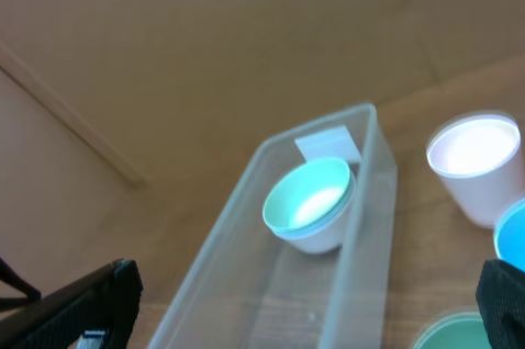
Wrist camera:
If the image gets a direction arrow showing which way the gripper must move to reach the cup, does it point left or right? Right.
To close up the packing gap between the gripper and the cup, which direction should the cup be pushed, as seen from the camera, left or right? Left.
